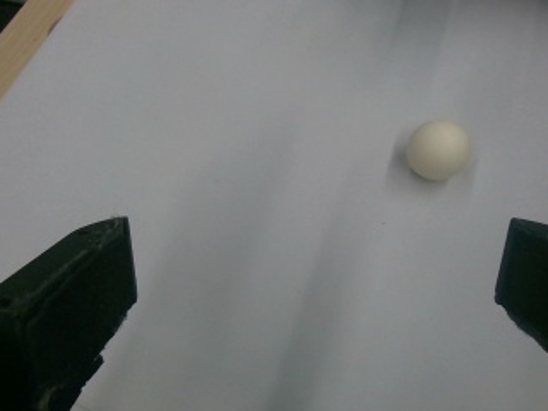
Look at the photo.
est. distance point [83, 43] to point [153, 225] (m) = 0.234
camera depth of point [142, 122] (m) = 0.331
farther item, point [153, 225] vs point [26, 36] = point [26, 36]
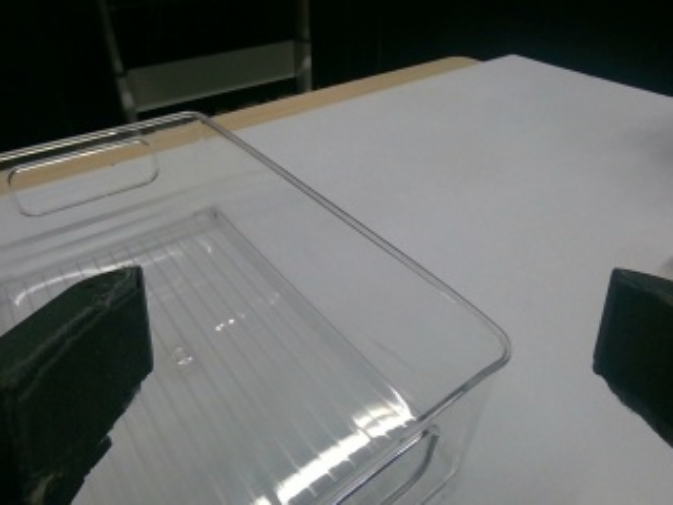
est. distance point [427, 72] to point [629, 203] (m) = 0.429
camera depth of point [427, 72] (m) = 0.719
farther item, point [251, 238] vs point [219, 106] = point [219, 106]
